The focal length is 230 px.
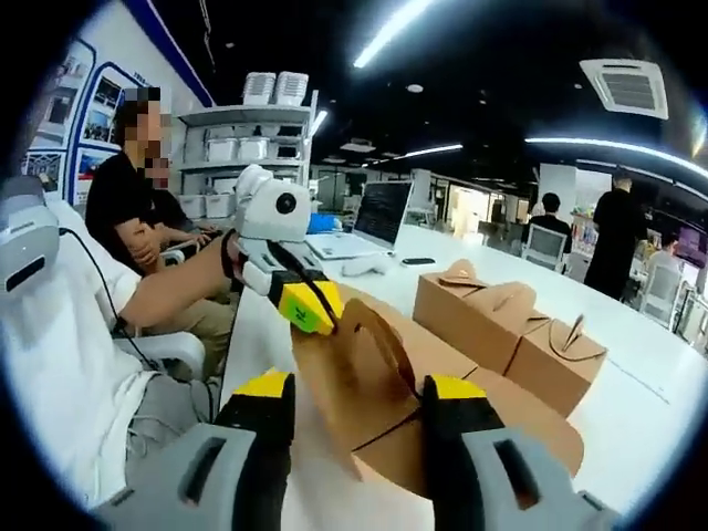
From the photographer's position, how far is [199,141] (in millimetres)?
2168

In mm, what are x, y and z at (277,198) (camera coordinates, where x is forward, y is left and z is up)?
(217, 83, 69)

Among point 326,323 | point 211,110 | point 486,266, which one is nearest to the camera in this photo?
point 326,323

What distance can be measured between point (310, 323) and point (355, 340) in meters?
0.036

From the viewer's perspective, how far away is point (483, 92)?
2110mm

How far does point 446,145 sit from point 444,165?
852 mm

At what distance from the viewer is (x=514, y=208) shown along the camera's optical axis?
467.8cm

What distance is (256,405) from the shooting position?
73mm

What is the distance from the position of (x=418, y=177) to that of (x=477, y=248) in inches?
191.43

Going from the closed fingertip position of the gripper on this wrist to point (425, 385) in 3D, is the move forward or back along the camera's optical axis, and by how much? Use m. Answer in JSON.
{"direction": "back", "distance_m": 0.023}

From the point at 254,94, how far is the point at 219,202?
3.751ft

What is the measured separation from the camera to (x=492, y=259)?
33.13 inches

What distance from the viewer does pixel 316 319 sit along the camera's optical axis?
0.524ft

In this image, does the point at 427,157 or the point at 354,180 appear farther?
the point at 354,180

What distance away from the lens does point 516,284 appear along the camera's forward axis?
0.250 m

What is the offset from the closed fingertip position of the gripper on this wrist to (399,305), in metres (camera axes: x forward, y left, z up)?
(0.297, -0.064, -0.017)

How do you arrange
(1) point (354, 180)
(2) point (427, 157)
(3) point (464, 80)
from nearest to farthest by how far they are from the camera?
(3) point (464, 80) → (2) point (427, 157) → (1) point (354, 180)

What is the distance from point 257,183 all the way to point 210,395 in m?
0.325

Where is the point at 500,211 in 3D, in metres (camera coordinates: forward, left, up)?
(4.900, -3.497, 1.374)

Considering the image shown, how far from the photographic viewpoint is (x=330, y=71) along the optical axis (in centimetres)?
230.5

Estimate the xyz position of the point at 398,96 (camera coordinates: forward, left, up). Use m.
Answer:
(2.867, -0.609, 2.645)

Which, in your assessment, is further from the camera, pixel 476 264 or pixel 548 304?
pixel 476 264

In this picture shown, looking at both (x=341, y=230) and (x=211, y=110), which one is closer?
(x=341, y=230)

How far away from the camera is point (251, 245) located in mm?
210

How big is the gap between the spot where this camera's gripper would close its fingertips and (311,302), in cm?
6.7

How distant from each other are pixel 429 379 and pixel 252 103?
251.1 centimetres

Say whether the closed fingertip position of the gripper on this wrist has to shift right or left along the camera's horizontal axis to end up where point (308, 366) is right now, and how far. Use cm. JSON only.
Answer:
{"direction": "left", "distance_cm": 4.7}
